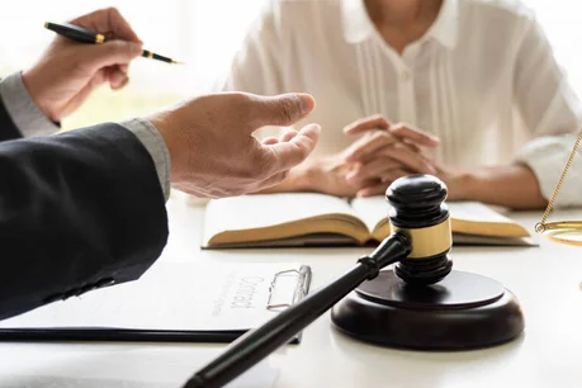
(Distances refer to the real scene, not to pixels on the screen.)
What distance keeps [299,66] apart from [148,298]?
117 cm

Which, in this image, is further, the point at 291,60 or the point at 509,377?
the point at 291,60

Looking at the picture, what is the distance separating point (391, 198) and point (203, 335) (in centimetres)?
21

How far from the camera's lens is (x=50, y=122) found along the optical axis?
4.20ft

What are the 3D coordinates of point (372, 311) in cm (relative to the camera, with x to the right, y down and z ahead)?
(7, 10, 79)

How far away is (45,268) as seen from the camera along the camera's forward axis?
0.68 metres

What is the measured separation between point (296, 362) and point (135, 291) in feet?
0.88

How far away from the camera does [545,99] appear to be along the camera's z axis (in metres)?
1.92

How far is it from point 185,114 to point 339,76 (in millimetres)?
1180

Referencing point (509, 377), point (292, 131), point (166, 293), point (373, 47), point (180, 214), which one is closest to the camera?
point (509, 377)

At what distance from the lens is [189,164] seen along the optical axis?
825 millimetres

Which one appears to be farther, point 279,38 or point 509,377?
point 279,38

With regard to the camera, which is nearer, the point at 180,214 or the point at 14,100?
the point at 14,100

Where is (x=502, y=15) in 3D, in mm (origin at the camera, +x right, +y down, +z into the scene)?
(469, -395, 1987)

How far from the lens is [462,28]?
6.55 ft

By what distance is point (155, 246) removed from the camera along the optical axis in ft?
2.46

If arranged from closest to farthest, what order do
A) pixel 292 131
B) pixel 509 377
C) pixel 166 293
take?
1. pixel 509 377
2. pixel 166 293
3. pixel 292 131

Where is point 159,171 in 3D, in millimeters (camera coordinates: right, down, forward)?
(-112, -19, 770)

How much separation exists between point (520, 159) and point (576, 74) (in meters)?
1.81

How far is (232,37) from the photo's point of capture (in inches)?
116

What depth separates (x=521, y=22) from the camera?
6.45 feet

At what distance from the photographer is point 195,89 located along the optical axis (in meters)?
2.98

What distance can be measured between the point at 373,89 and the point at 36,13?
5.02ft
